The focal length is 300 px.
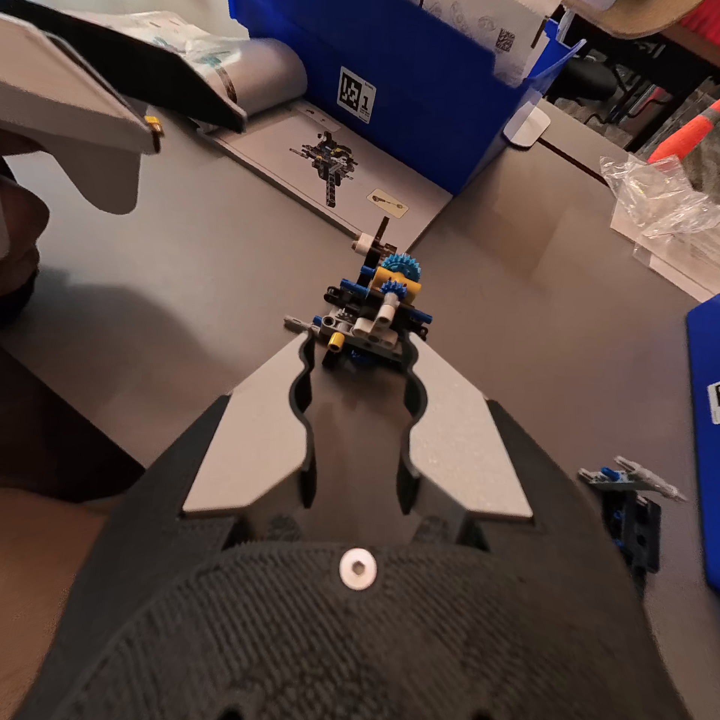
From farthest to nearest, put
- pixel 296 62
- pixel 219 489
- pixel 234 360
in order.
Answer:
pixel 296 62 → pixel 234 360 → pixel 219 489

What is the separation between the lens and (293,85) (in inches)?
11.22

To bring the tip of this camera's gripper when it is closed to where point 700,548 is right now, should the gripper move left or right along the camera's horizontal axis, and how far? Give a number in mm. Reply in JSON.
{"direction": "right", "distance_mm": 216}

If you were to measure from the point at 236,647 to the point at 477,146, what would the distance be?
334mm

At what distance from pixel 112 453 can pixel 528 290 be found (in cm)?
32.9

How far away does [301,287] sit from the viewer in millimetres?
207

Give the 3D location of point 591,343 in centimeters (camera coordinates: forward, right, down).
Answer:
(25.8, 19.8, -1.4)

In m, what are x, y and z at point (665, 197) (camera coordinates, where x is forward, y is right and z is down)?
(0.374, 0.377, -0.201)

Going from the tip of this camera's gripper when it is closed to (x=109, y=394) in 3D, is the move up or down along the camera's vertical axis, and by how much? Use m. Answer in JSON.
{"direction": "down", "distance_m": 0.031}

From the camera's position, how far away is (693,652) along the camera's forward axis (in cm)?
16.2

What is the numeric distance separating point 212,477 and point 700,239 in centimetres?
64.0

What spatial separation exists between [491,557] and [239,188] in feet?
0.898

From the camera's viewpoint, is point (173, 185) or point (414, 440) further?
point (173, 185)

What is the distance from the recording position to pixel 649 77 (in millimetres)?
1193

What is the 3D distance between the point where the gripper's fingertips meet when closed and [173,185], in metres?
0.187

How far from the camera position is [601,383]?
9.41 inches

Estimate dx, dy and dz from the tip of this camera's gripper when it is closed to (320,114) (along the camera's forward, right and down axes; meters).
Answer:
(0.152, -0.040, -0.233)

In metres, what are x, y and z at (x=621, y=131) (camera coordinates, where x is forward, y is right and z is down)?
(2.708, 2.349, -2.053)

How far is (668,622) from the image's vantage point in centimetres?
16.6

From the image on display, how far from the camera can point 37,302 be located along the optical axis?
15.8cm

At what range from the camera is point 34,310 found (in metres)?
0.155

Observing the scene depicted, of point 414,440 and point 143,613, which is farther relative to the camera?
point 414,440

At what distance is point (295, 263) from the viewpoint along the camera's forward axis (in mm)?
215

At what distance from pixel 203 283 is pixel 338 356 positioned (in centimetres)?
9.6

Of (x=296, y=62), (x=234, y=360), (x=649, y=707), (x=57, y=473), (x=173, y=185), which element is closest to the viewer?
(x=649, y=707)

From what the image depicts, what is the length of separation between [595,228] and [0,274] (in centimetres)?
49.7

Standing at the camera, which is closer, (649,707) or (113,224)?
(649,707)
